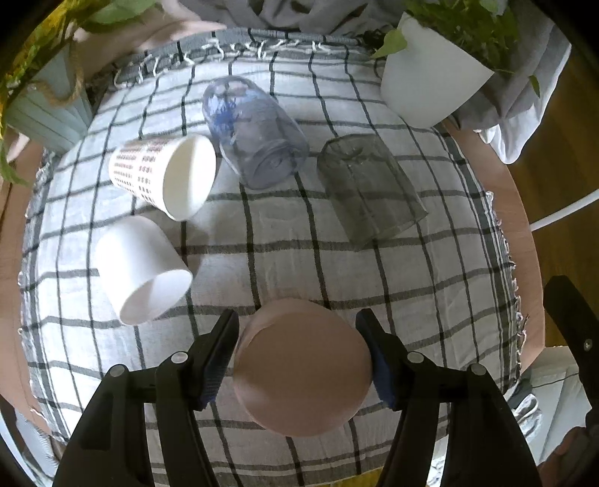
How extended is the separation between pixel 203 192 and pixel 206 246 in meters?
0.05

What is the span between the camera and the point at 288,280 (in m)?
0.20

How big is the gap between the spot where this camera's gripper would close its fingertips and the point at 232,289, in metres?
0.08

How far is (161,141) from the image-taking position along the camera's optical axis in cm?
14.3

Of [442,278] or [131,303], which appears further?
[442,278]

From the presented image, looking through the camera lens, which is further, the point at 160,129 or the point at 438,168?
the point at 438,168

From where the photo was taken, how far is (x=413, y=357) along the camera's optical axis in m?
0.07

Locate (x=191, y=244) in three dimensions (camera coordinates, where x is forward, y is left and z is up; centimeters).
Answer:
(19.1, 9.4, 0.8)

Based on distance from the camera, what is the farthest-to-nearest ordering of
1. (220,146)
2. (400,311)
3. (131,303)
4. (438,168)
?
(438,168) > (400,311) > (220,146) > (131,303)

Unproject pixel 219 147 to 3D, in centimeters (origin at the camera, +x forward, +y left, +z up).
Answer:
(17.4, 6.6, 9.1)

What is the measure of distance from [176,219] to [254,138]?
9.1 centimetres

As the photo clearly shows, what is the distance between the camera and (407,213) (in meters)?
0.17

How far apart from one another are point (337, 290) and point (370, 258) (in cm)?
4.5

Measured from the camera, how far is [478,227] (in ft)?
0.80

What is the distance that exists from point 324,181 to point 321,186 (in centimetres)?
1.2

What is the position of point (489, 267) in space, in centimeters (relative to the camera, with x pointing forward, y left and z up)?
(22.9, -25.9, -1.8)

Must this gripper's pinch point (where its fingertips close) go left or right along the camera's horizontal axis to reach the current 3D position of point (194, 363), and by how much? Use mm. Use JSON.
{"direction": "left", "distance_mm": 36}

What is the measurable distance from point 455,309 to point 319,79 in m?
0.36

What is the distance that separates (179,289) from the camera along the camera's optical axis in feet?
0.56

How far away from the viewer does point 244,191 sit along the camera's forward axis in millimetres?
209

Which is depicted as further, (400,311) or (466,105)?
(466,105)

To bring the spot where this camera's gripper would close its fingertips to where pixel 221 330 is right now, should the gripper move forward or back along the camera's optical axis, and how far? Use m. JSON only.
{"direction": "back", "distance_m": 0.040}

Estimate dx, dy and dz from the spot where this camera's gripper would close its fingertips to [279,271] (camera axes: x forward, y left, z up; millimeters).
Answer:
(65, 14, 20)

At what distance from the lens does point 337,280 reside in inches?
7.90

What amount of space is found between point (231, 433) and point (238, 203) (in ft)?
0.70

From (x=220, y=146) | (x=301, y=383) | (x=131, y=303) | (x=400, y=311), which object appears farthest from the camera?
(x=400, y=311)

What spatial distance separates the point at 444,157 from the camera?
26.2 centimetres
